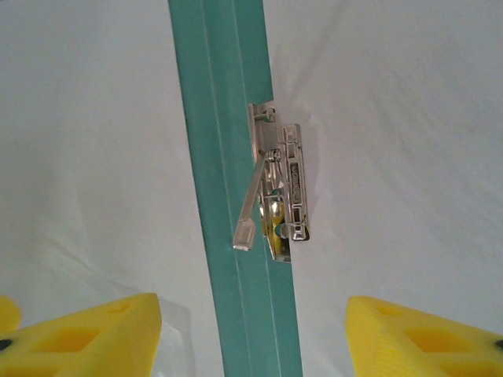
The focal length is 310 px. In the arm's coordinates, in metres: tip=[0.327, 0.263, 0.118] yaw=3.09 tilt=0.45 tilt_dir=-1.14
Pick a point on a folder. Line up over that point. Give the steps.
Folder: pixel (228, 157)
Going straight down, the gripper lands at: (289, 245)
Error right in the image ≈ -0.039 m
Error up in the image ≈ 0.054 m
Image right, in the arm's axes = (cos(yaw), sin(yaw)) = (cos(3.09), sin(3.09)) = (-0.999, 0.052)
Image up, in the arm's axes = (-sin(yaw), cos(yaw)) = (-0.052, -0.999)
Move = error right × image right + error up × image up = -0.039 × (-0.999, 0.052) + 0.054 × (-0.052, -0.999) = (0.036, -0.056) m
Target = tip + move = (0.327, 0.263) + (0.036, -0.056) = (0.363, 0.207) m
Distance to move = √(0.036² + (-0.056)²) = 0.067 m
Lined up already (within 0.02 m)? 0.067 ≥ 0.02, so no
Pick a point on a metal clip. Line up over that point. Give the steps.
Metal clip: pixel (281, 196)
Going straight down, the gripper lands at: (289, 245)
Error right in the image ≈ -0.005 m
Error up in the image ≈ 0.030 m
Image right, in the arm's axes = (cos(yaw), sin(yaw)) = (cos(3.09), sin(3.09)) = (-0.999, 0.052)
Image up, in the arm's axes = (-sin(yaw), cos(yaw)) = (-0.052, -0.999)
Move = error right × image right + error up × image up = -0.005 × (-0.999, 0.052) + 0.030 × (-0.052, -0.999) = (0.003, -0.030) m
Target = tip + move = (0.327, 0.263) + (0.003, -0.030) = (0.330, 0.233) m
Distance to move = √(0.003² + (-0.030)²) = 0.030 m
Lined up already (within 0.02 m)? 0.030 ≥ 0.02, so no
